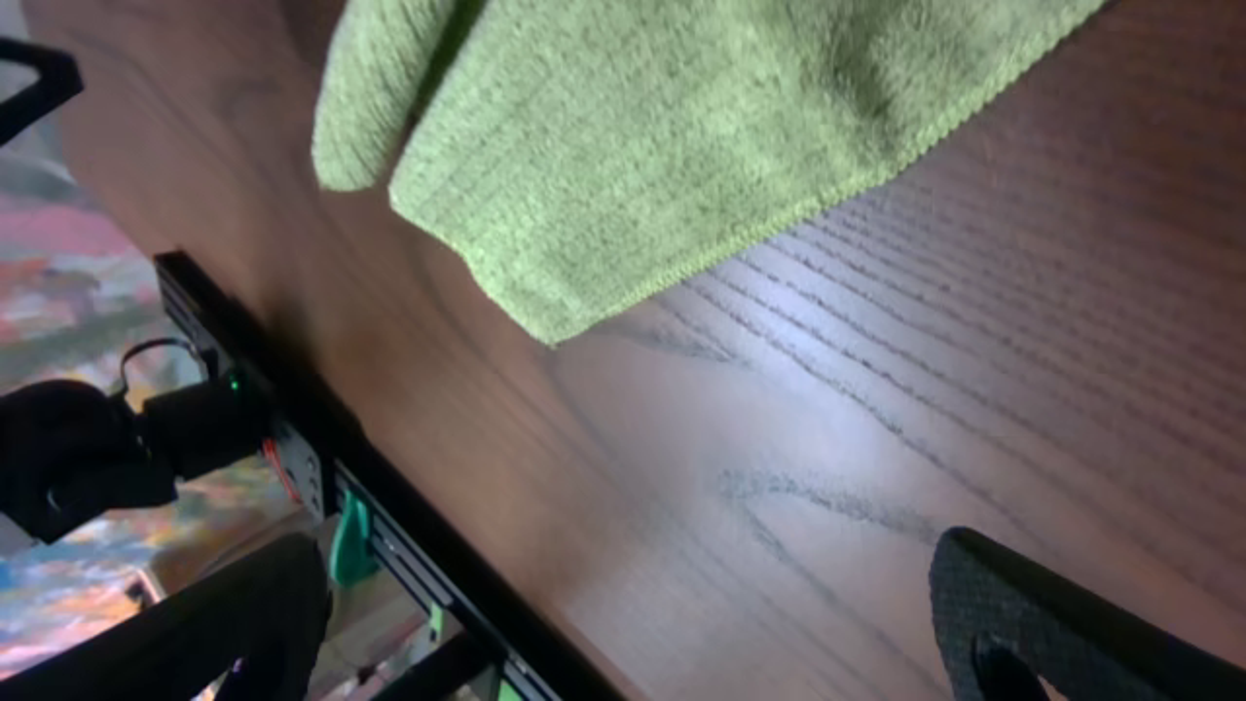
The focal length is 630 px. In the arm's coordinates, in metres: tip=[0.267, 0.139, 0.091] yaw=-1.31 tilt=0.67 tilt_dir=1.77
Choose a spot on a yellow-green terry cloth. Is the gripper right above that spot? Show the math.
Yellow-green terry cloth: pixel (647, 127)
Going straight down, the gripper lands at: (862, 362)
Offset right in the image ≈ -0.061 m
Offset up in the image ≈ 0.059 m
Image right, in the arm's axes = (cos(yaw), sin(yaw)) = (cos(-1.31), sin(-1.31)) = (0.258, -0.966)
Image up, in the arm's axes = (-sin(yaw), cos(yaw)) = (0.966, 0.258)
Move = offset right × image right + offset up × image up = -0.061 × (0.258, -0.966) + 0.059 × (0.966, 0.258) = (0.041, 0.074) m
Goal = tip + move = (0.267, 0.139) + (0.041, 0.074) = (0.308, 0.213) m
Distance to move = √(0.041² + 0.074²) = 0.085 m
Lined up (within 0.02 m)? 0.085 ≥ 0.02, so no
